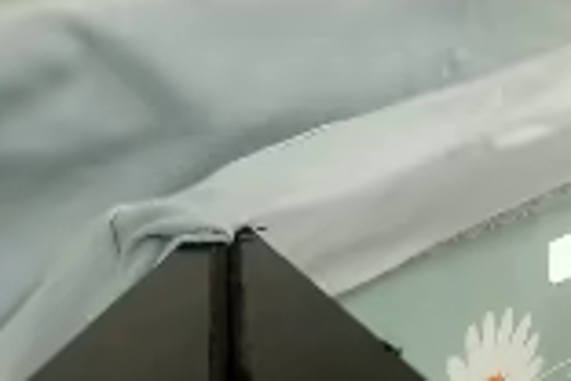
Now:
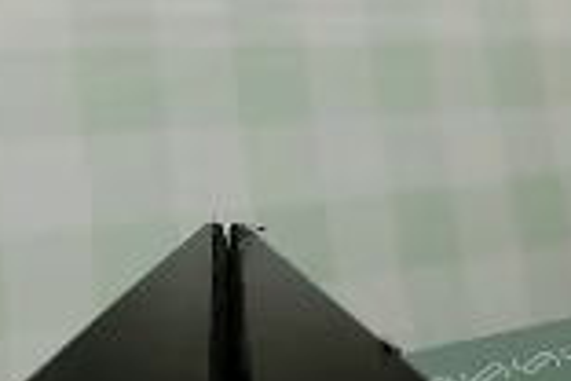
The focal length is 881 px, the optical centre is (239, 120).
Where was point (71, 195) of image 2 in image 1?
out of view
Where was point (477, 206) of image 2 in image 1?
[368, 96]
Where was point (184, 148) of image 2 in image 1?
[60, 32]
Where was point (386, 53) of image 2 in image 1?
out of view
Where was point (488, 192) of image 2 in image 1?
[380, 80]
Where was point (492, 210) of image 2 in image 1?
[381, 100]
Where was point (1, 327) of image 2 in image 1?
out of view
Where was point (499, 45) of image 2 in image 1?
out of view
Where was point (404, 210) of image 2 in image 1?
[297, 103]
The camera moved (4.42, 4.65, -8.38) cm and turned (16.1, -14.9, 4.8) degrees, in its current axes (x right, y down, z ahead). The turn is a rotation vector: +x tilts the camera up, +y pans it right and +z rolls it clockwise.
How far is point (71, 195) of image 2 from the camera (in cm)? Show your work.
In image 1: out of view, so can't triangulate
Depth ≈ 36.6 cm
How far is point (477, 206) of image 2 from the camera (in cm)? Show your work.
In image 1: (368, 96)
Lens distortion: small
Without the rotation = (368, 96) rotated by (-16.1, 14.9, -4.8) degrees = (635, 335)
Shift in x = 635 - 477 = 158 px
Pixels from centre = 635 - 239 = 396 px
Depth = (focal length · move right - pixels from centre · move ahead) / shift = (881 · 4.42 - 396 · (-8.38)) / 158 = (3894.02 - (-3318.48)) / 158 = 7212.5 / 158 = 45.6 cm
